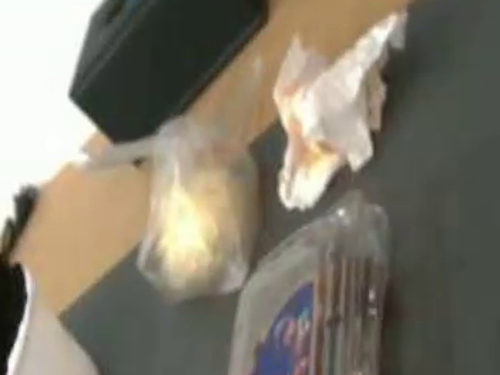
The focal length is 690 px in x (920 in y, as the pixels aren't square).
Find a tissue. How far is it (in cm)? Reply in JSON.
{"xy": [326, 99], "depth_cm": 43.1}
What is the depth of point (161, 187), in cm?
49.2
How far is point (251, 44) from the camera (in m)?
0.654
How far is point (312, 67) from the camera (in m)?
0.452
